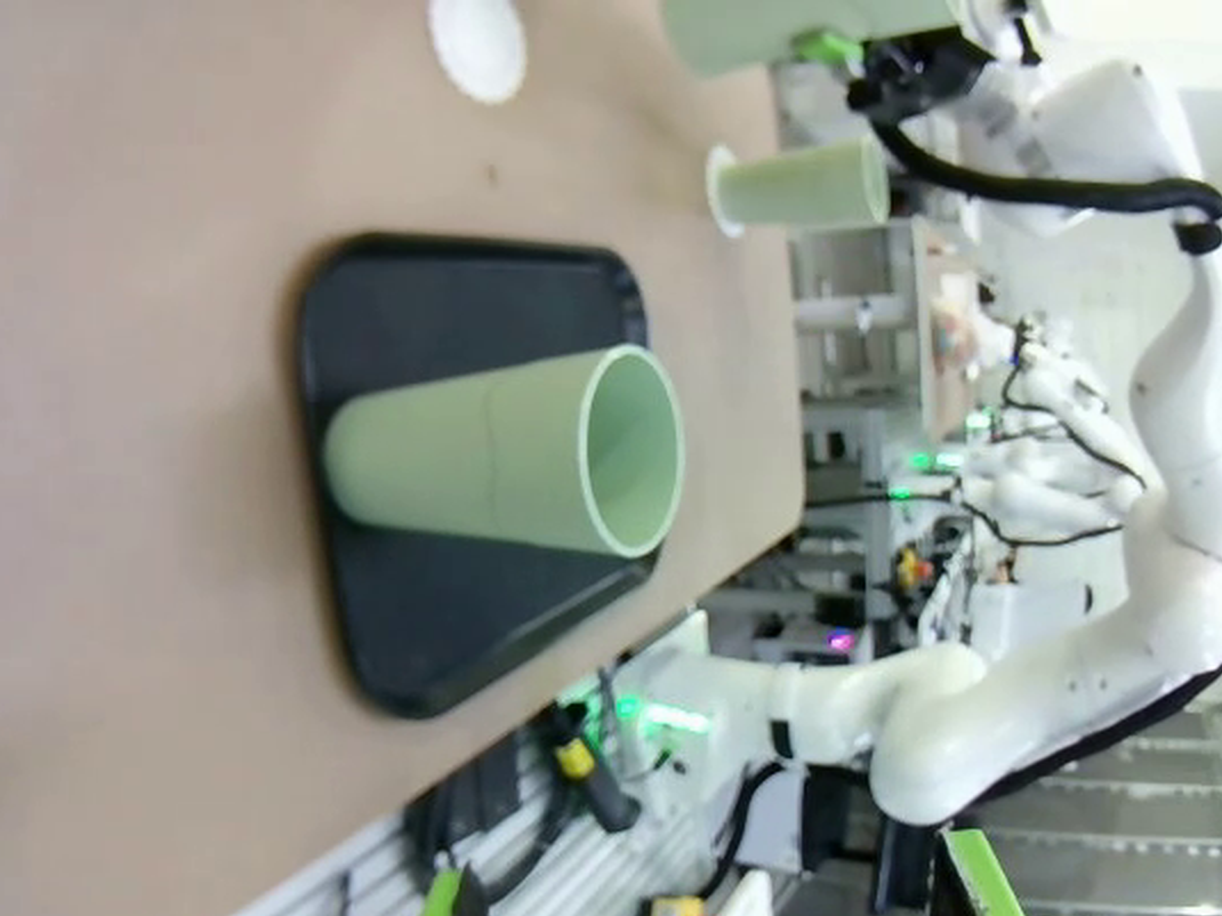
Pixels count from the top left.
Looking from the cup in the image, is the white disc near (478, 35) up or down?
Up

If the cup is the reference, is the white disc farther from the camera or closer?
Farther

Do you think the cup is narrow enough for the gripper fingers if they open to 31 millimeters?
Nope

